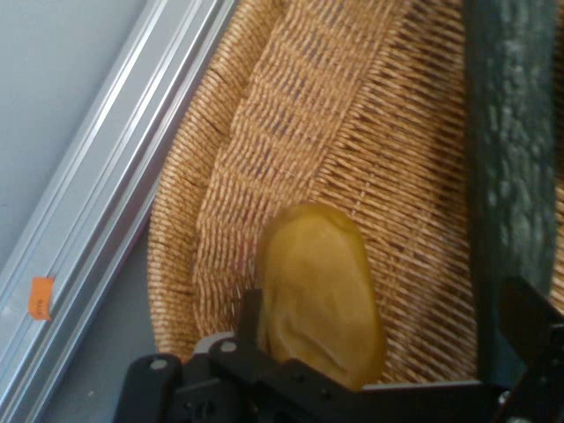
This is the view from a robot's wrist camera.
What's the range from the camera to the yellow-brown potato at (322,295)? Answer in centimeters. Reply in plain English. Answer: From where the picture was taken, the yellow-brown potato at (322,295) is about 21.9 cm away.
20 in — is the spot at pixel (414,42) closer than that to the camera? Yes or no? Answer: yes
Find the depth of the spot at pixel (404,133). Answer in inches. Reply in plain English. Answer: In camera coordinates, the spot at pixel (404,133) has a depth of 11.0 in.
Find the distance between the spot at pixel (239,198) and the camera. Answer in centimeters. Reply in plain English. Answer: The spot at pixel (239,198) appears at a camera distance of 27.2 cm.
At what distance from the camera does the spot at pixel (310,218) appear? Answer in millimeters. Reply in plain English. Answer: In camera coordinates, the spot at pixel (310,218) has a depth of 231 mm.
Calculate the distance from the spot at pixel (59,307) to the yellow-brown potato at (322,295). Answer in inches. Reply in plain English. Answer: From the spot at pixel (59,307) to the yellow-brown potato at (322,295) it is 10.7 in.
